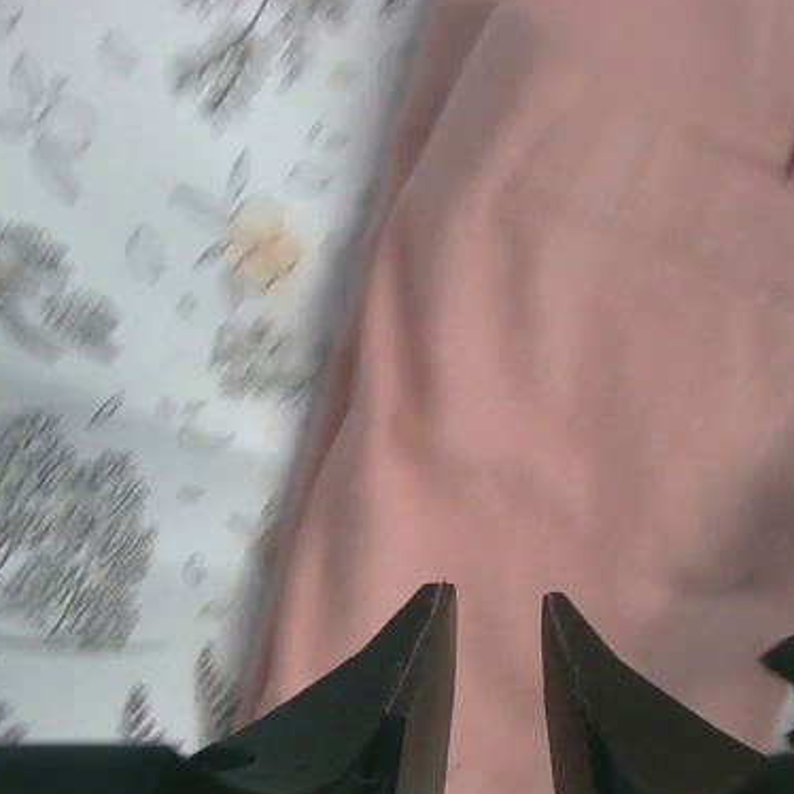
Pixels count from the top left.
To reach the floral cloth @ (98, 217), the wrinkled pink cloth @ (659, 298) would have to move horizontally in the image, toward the left.
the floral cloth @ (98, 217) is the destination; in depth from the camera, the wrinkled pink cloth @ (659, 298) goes closer
